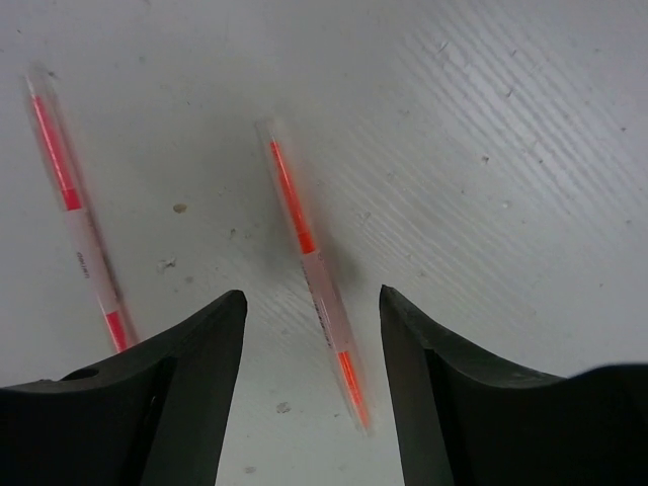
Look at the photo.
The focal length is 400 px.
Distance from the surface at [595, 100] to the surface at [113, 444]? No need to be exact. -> About 7 inches.
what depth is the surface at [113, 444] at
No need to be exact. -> Its depth is about 2 inches.
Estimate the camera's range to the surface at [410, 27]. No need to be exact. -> It's 6 inches away.
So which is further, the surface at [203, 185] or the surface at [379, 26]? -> The surface at [203, 185] is further.
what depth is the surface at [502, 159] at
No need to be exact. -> The camera is 6 inches from the surface at [502, 159].
